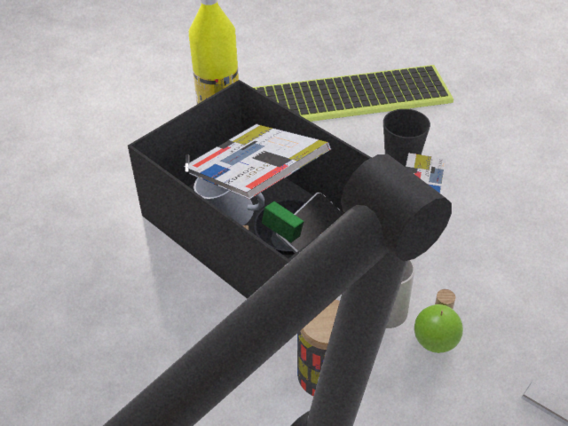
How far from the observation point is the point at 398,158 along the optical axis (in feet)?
4.77

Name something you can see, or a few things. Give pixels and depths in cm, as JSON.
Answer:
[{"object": "block", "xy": [282, 222], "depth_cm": 122.2}, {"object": "keyboard", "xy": [361, 93], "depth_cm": 165.4}]

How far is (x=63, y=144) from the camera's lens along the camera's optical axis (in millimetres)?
1576

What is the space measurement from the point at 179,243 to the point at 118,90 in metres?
0.50

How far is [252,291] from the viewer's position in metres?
1.26

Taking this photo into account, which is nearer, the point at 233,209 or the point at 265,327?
the point at 265,327

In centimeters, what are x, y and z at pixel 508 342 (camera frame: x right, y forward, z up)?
(35.3, 121.8, -20.4)

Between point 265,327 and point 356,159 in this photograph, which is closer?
point 265,327

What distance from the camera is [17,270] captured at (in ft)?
4.39

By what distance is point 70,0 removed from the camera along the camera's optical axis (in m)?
1.98

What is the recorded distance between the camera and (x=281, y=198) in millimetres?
1451

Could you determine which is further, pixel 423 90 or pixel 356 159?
pixel 423 90

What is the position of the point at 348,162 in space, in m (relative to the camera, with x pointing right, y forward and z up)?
(0.110, 1.322, 0.086)

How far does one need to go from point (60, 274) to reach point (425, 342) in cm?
62.6

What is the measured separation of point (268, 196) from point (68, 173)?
39.9 centimetres

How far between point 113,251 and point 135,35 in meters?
0.70

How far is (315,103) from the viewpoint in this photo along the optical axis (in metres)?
1.64

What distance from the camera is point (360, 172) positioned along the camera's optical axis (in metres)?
0.66
